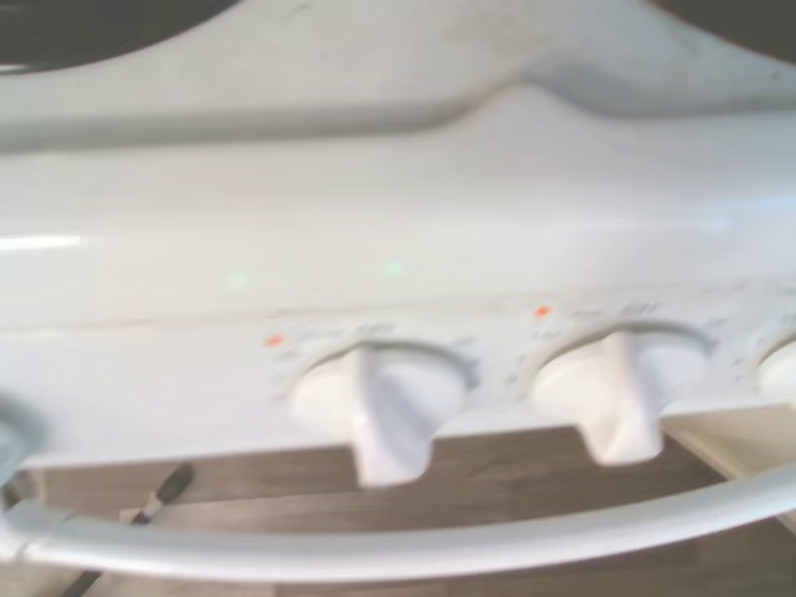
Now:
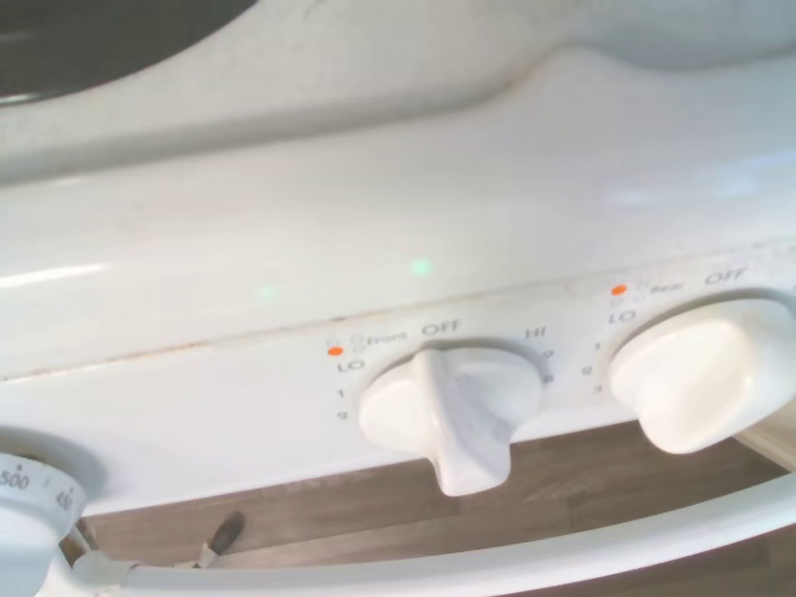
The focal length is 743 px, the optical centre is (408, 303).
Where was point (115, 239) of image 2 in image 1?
[65, 220]
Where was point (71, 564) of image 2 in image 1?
[7, 510]
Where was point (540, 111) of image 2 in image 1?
[481, 142]
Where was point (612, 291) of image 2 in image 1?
[537, 312]
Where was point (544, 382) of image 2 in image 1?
[469, 387]
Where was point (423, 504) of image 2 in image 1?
hidden
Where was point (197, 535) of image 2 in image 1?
[146, 483]
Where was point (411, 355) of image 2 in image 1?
[345, 351]
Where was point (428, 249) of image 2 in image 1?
[365, 259]
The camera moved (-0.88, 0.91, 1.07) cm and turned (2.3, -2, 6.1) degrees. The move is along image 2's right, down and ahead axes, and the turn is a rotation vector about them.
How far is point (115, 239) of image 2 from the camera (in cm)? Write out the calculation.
Same point in image 1: (65, 220)
Lens distortion: small
With the camera's turn undone = (65, 220) rotated by (-2.3, 2, -6.1) degrees = (92, 286)
Shift in y = 286 - 239 = 47 px
Pixels from centre = 286 - 303 = -17 px
Depth = (focal length · move down - pixels from centre · move ahead) / shift = (743 · 0.91 - (-17) · 1.07) / 47 = (676.13 - (-18.19)) / 47 = 694.32 / 47 = 14.8 cm
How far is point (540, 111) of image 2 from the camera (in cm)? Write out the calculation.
Same point in image 1: (481, 142)
Lens distortion: small
With the camera's turn undone = (481, 142) rotated by (-2.3, 2, -6.1) degrees = (491, 164)
Shift in y = 164 - 111 = 53 px
Pixels from centre = 164 - 303 = -139 px
Depth = (focal length · move down - pixels from centre · move ahead) / shift = (743 · 0.91 - (-139) · 1.07) / 53 = (676.13 - (-148.73)) / 53 = 824.86 / 53 = 15.6 cm
